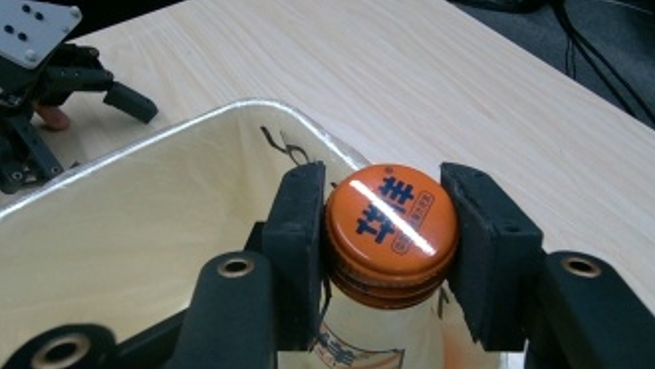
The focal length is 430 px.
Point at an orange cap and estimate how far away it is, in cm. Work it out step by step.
Location: (390, 213)
Edges: (392, 165), (392, 308)
Size in the image = 308 - 165 = 143 px
Real size ≈ 3.0 cm
Distance = focal length · real size / size in the image = 430 · 3.0 / 143 = 9.0 cm
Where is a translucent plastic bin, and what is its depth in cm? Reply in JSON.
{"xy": [92, 252], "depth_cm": 19.2}
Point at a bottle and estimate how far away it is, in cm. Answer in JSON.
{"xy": [376, 358], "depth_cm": 9.5}
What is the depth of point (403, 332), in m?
0.092
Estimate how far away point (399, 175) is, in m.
0.093
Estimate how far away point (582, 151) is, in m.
0.384
